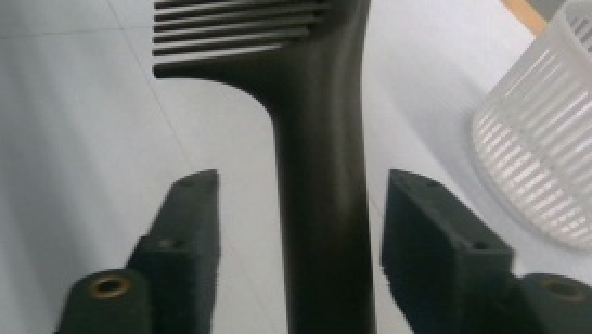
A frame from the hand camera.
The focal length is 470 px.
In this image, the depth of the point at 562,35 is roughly 10.8 inches.
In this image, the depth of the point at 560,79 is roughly 10.8 inches.
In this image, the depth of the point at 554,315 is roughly 2.5 inches.
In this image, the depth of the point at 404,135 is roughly 12.6 inches.
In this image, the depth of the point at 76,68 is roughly 9.9 inches.
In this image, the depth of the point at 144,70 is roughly 10.6 inches.
